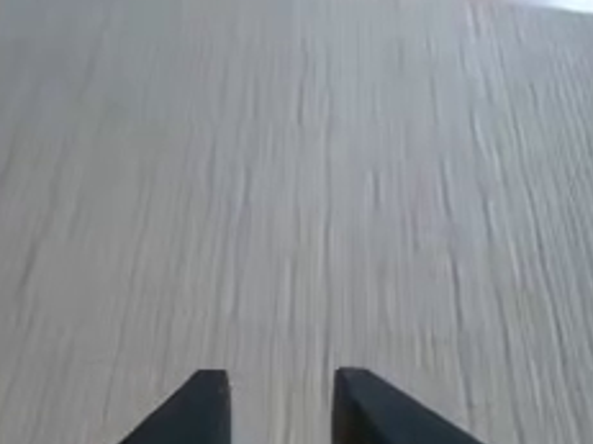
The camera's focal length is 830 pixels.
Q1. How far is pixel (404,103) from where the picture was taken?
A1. 395 millimetres.

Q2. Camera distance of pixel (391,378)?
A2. 289 millimetres.

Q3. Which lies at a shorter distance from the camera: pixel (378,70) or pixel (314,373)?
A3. Pixel (314,373).

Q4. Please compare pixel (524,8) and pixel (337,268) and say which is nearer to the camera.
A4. Pixel (337,268).

